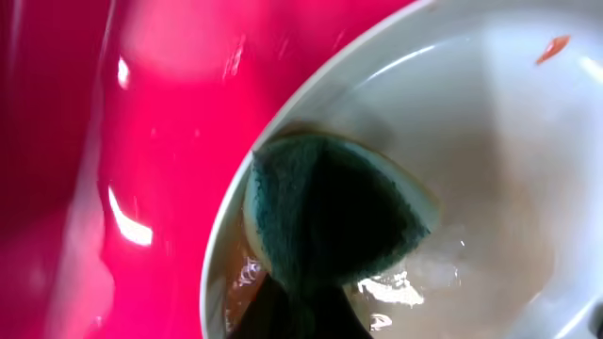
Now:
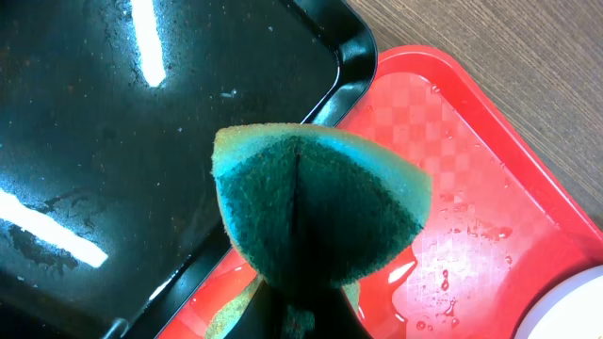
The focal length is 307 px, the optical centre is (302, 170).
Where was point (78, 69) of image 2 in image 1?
out of view
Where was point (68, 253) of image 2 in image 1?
out of view
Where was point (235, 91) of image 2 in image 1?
out of view
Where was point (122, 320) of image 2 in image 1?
out of view
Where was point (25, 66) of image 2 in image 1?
out of view
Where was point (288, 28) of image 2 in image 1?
out of view
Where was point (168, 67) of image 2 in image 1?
out of view
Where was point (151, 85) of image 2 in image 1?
out of view
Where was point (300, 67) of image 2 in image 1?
out of view
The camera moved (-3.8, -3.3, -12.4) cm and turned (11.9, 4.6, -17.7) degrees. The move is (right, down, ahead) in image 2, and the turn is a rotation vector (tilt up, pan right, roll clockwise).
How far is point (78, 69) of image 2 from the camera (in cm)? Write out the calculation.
In image 1: out of view, so can't triangulate
Estimated depth ≈ 17.1 cm
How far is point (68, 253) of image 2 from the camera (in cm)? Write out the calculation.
In image 1: out of view, so can't triangulate
Estimated depth ≈ 18.9 cm
